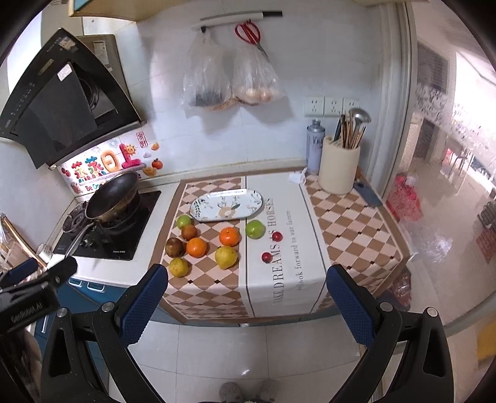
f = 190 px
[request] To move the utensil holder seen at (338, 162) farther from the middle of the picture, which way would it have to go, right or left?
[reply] Right.
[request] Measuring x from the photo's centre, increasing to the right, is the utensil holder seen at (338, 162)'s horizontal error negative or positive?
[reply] Positive.
